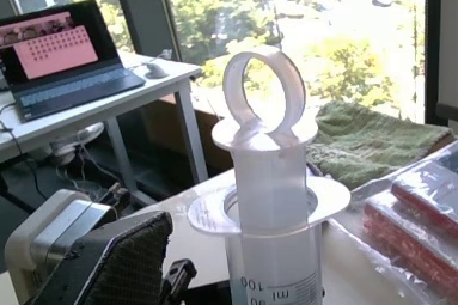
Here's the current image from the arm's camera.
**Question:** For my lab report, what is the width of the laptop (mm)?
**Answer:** 299 mm

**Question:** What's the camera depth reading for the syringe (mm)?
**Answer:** 186 mm

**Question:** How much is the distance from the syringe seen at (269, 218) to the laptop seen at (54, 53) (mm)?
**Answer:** 1372 mm

